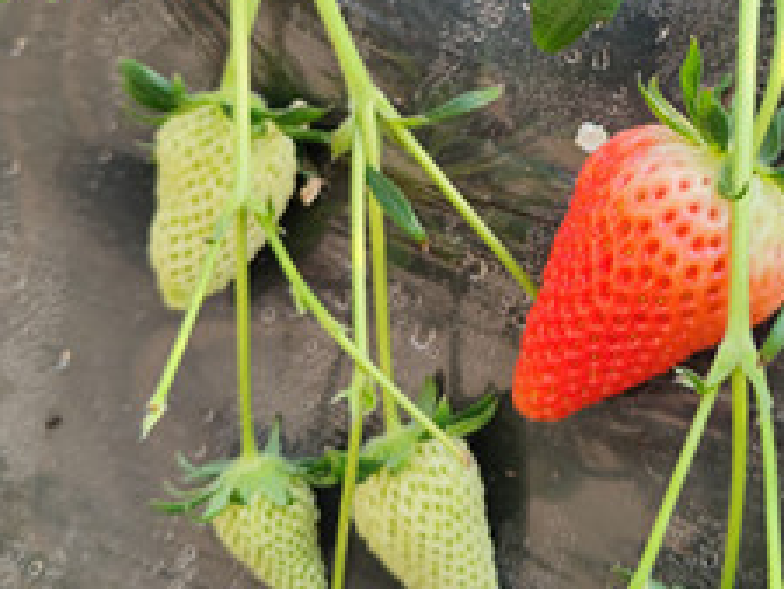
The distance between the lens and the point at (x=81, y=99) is 344 mm.
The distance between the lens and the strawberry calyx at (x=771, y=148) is 270 mm.
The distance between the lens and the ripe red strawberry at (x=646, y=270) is 260 mm.
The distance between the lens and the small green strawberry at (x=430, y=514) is 285 mm.
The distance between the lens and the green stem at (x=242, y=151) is 271 mm.
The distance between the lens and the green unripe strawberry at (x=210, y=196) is 298 mm.
